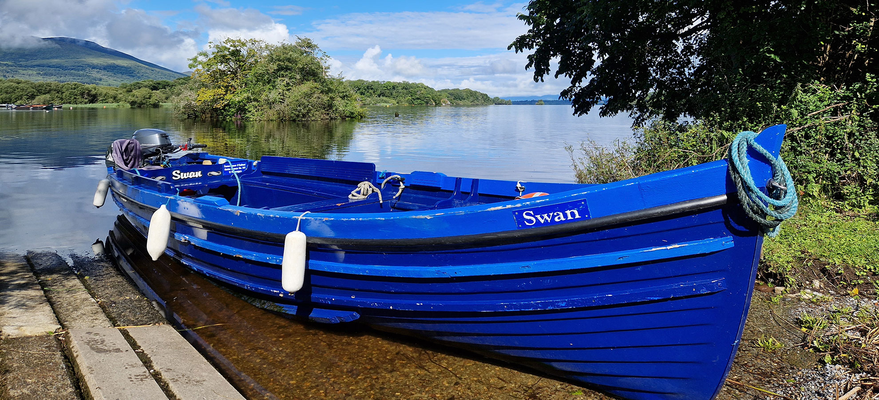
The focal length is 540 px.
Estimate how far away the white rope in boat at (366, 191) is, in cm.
613.3
